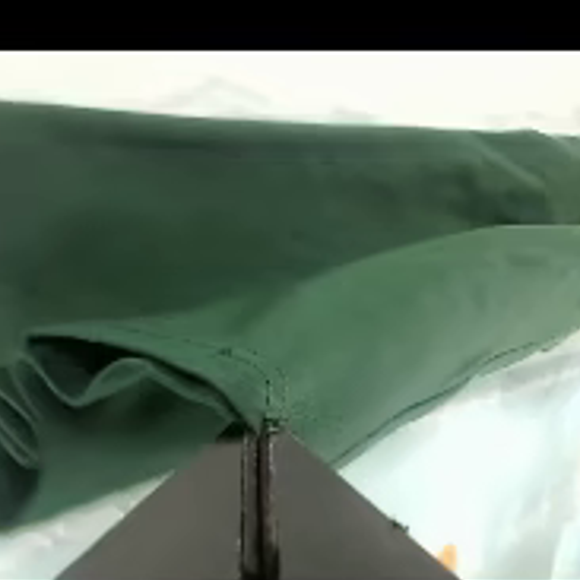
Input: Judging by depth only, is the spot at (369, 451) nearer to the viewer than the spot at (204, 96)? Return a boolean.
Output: false
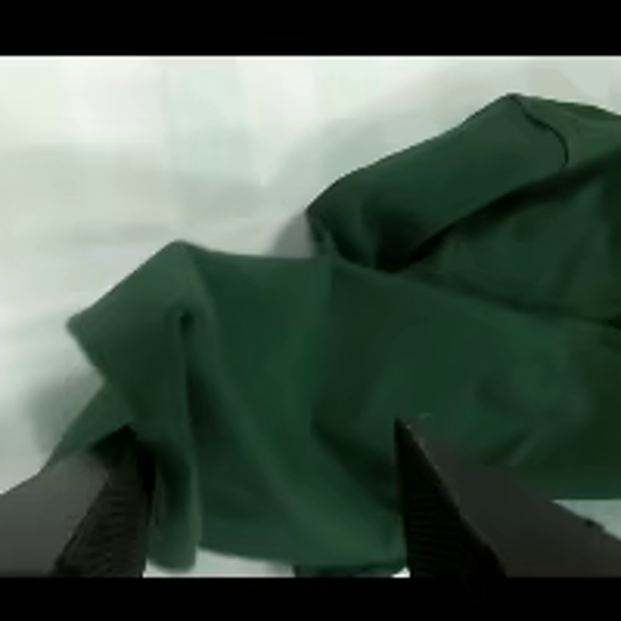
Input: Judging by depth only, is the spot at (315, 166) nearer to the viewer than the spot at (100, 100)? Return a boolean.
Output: false
